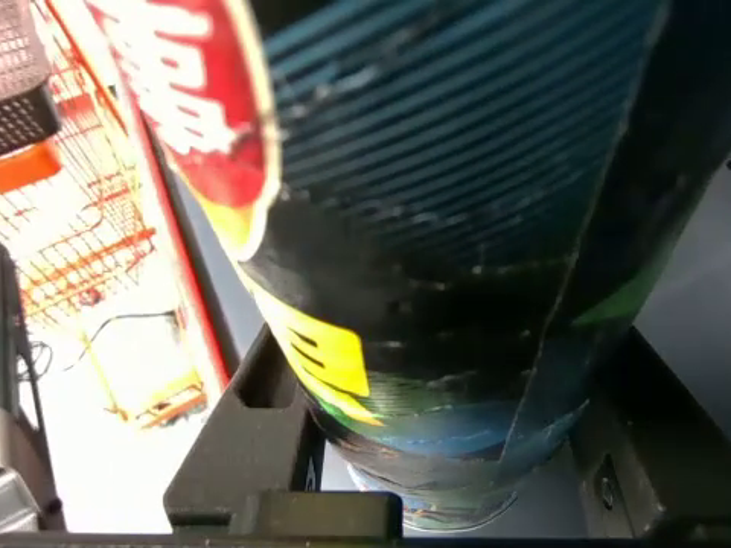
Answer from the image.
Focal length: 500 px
How far from the camera would you say the point at (104, 454) is? -> 1.25 m
How far from the camera would you say the point at (561, 500) is? -> 0.21 m
How far from the camera would you say the point at (119, 346) is? -> 1.42 m
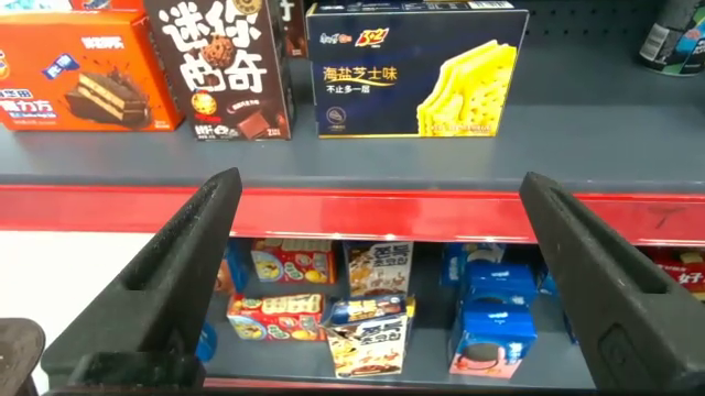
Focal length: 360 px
How far from the camera would you say the navy cracker box at (413, 72) is? -> 0.29 m
How far from the camera would you say the point at (232, 334) is? -> 0.59 m
How far from the camera would you say the point at (438, 271) is? -> 0.67 m
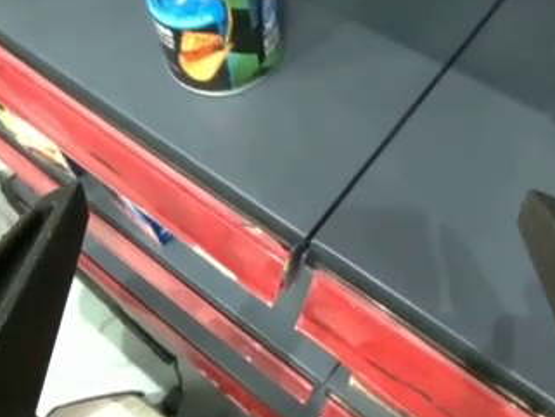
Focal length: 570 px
How far from the camera would you say the red strip at (412, 362) is? -> 0.26 m
How far from the camera would you say the point at (170, 398) is? -> 1.07 m
How far from the camera would you say the point at (178, 47) is? -> 0.28 m
